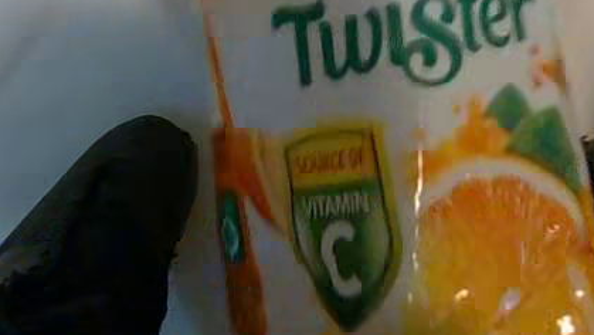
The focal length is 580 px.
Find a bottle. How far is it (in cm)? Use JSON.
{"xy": [382, 119], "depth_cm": 6.6}
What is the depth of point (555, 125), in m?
0.070
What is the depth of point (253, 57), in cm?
7.2
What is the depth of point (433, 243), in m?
0.064
